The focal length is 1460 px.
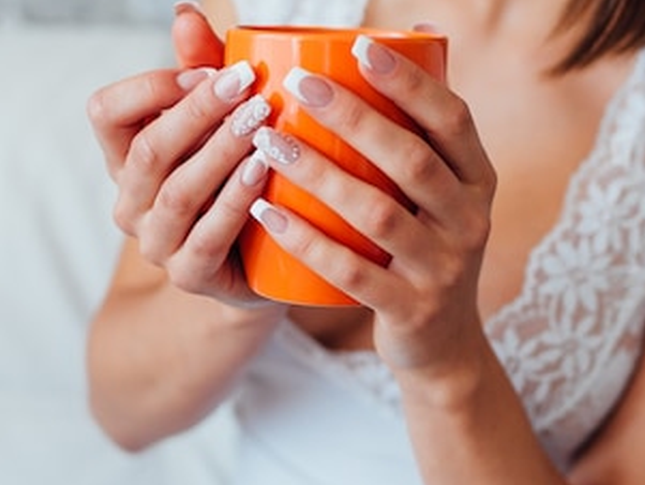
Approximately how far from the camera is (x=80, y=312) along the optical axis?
1.49 metres

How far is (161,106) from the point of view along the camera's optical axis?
0.77 metres

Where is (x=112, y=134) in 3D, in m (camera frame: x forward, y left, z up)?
(0.80, 0.12, 0.06)

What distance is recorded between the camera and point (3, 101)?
5.07 feet

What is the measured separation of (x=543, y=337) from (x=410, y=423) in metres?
0.22

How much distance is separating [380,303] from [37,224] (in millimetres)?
827

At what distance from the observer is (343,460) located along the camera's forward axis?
44.8 inches

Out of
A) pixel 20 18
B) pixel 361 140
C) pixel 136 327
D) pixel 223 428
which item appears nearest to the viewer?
pixel 361 140

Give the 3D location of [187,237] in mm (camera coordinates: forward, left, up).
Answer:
(772, 72, 3)

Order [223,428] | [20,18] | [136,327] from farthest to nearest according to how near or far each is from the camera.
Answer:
[20,18], [223,428], [136,327]

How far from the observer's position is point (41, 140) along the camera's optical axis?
1532 millimetres

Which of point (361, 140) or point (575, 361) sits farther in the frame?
point (575, 361)

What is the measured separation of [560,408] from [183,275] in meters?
0.44

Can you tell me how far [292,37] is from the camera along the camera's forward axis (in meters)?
0.70

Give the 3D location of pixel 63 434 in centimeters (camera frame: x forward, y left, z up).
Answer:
(145, 26, -19)

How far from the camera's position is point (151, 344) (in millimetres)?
1025

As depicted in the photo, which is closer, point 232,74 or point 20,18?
point 232,74

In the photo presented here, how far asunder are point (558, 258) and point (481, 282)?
2.4 inches

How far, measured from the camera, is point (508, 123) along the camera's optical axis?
1146 millimetres

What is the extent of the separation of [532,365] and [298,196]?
0.43 metres

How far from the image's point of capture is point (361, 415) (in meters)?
1.12

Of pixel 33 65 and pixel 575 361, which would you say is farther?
pixel 33 65

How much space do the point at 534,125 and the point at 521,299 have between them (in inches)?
5.7
